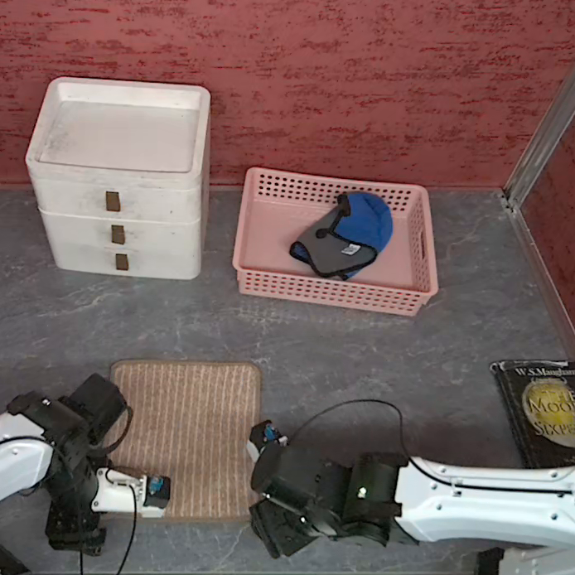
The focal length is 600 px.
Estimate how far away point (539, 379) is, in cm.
95.1
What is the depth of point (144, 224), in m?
0.982
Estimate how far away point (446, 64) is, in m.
1.042
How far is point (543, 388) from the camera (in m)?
0.943
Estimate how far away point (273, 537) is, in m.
0.715
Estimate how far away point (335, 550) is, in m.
0.812
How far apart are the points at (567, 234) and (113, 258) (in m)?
0.833
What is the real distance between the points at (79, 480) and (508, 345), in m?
0.740
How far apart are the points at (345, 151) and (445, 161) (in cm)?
21.3
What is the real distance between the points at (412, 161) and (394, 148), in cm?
5.9
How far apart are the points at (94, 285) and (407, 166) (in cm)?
67.3
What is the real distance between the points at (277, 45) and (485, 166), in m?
0.527
